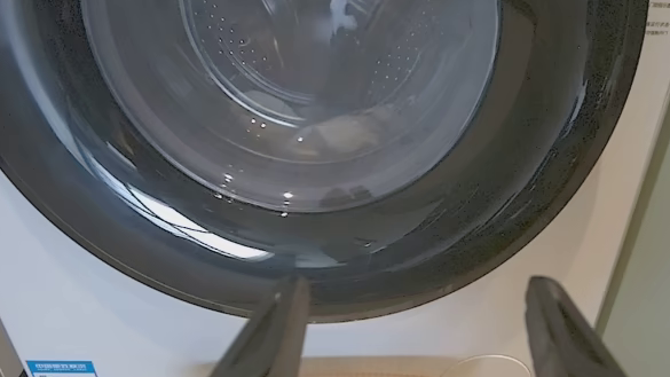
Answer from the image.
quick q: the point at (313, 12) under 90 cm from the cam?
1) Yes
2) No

1) Yes

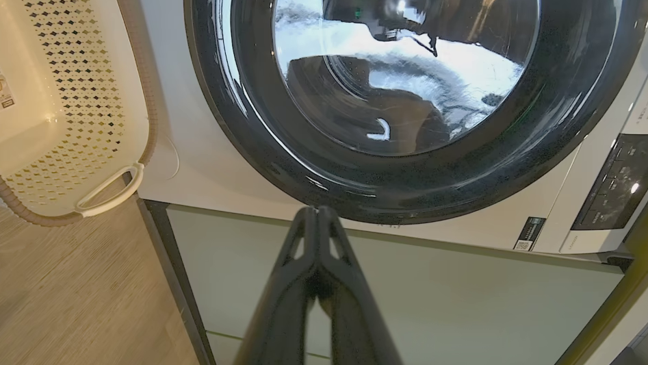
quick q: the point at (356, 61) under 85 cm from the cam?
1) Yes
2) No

1) Yes

